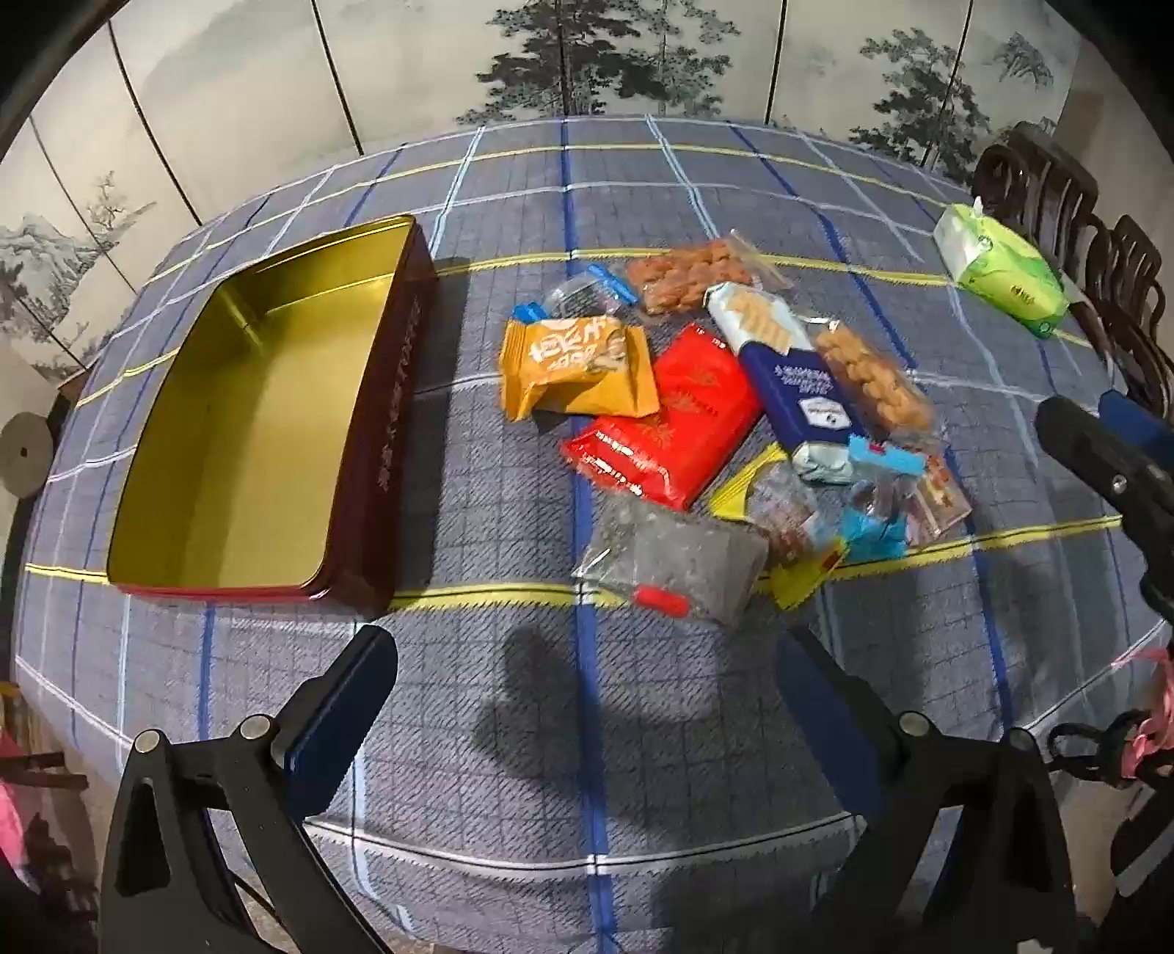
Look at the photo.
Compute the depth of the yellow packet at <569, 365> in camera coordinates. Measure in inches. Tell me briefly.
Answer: The camera sees the yellow packet at <569, 365> at a depth of 7.6 inches.
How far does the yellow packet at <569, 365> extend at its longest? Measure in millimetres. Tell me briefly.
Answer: At full length, the yellow packet at <569, 365> measures close to 69 millimetres.
